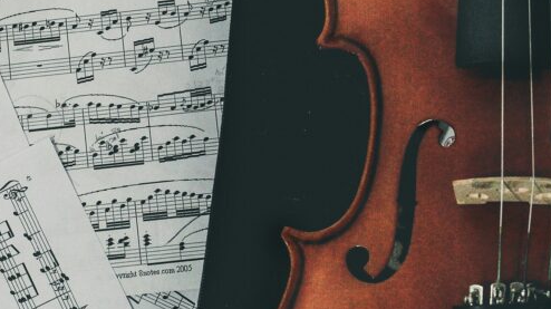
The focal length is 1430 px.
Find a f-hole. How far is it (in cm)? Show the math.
Position in the image: (403, 208)
Edges: (368, 282), (438, 121)
Apparent size = √((438 − 368)² + (282 − 121)²) = 176 px
Physical size ≈ 7.3 cm
Depth = focal length × physical size ÷ apparent size = 1430 × 7.3 ÷ 176 = 59.3 cm
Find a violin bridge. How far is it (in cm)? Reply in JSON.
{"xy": [511, 191], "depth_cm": 57.6}
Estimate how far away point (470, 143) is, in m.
0.59
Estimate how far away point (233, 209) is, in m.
0.66
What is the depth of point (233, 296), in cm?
65.1
